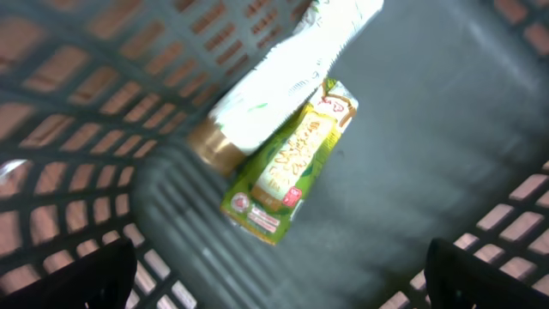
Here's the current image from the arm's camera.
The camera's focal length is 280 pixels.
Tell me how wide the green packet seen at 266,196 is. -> 4.8cm
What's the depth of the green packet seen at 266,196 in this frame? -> 20.5cm
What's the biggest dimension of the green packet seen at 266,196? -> 13.9cm
